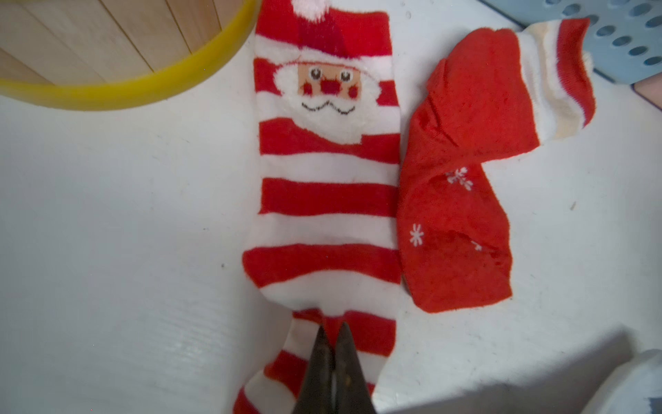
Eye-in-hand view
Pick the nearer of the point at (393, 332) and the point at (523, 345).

point at (393, 332)

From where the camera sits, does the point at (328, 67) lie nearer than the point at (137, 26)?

No

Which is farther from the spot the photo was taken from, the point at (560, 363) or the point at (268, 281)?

point at (560, 363)

